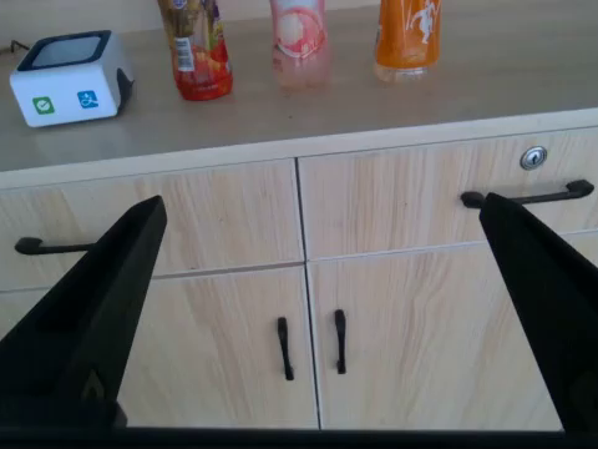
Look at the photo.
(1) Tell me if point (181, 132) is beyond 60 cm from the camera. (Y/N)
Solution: N
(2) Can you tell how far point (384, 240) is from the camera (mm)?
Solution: 408 mm
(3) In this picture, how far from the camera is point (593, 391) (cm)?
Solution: 7.6 cm
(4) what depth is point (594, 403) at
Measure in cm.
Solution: 7.6 cm
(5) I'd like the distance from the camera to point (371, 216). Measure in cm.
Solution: 38.4 cm
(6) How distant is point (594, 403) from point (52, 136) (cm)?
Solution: 42.3 cm
